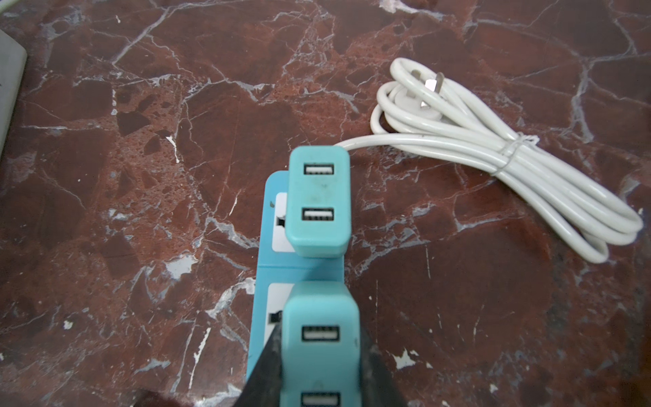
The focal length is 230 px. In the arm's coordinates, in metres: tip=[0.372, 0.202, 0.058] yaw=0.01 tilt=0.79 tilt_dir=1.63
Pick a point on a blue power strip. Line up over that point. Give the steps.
Blue power strip: pixel (276, 277)
Spot straight below the gripper: (319, 336)
Offset right in the image ≈ -0.022 m
Offset up in the image ≈ 0.022 m
Image right, in the arm's axes = (cos(yaw), sin(yaw)) = (cos(0.01), sin(0.01)) = (1.000, 0.010)
Image up, in the arm's axes = (-sin(yaw), cos(yaw)) = (-0.010, 1.000)
Move = offset right * image right + offset up * image up = -0.022 * (1.000, 0.010) + 0.022 * (-0.010, 1.000) = (-0.022, 0.022) m
Target = tip + move = (0.372, 0.202) + (-0.022, 0.022) = (0.350, 0.224) m
Distance to move = sqrt((-0.022)^2 + 0.022^2) = 0.031 m
Lined up to begin with (within 0.02 m)? 0.031 >= 0.02, so no
